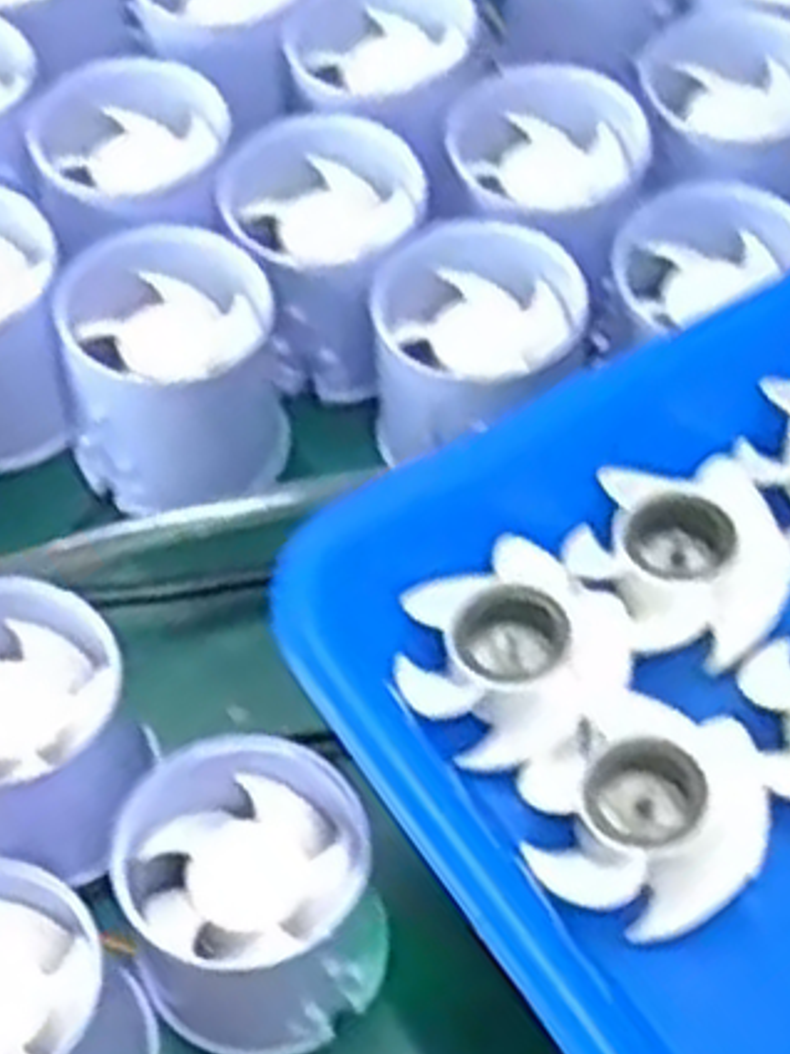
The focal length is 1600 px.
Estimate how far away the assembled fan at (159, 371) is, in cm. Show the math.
Opposite edges: (168, 224), (168, 512)
True span ≈ 7.4 cm
Span in the image = 512 - 224 = 288 px
Depth = focal length · true span / span in the image = 1600 · 7.4 / 288 = 41.1 cm
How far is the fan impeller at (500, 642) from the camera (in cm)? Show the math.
Opposite edges: (460, 768), (629, 618)
True span ≈ 4.4 cm
Span in the image = √((629 - 460)² + (768 - 618)²) = 226 px
Depth = focal length · true span / span in the image = 1600 · 4.4 / 226 = 31.2 cm
